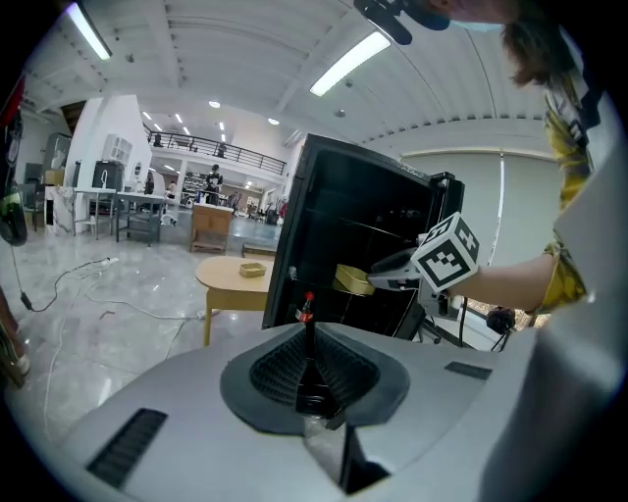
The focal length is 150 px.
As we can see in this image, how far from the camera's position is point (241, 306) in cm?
68.9

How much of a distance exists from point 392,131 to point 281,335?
3.251 m

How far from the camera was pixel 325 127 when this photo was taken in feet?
8.002

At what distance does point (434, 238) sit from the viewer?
0.549 ft

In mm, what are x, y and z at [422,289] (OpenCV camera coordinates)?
(170, 60, 196)

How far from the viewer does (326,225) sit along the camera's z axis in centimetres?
58.7

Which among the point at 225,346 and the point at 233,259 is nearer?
the point at 225,346

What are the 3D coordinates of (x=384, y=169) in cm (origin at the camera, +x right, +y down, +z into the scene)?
(16.3, -18.8, 29.5)

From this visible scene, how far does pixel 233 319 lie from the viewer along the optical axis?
3.342ft

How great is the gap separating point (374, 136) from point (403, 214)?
306.7cm

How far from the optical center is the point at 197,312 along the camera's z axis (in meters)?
0.927

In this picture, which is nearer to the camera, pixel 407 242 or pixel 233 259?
pixel 407 242

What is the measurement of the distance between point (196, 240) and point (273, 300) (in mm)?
2434

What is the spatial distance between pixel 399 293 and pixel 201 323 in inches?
47.61

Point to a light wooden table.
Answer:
(235,276)

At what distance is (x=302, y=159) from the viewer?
0.974 feet

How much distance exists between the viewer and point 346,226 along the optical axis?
585 millimetres

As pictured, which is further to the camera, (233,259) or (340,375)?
(233,259)
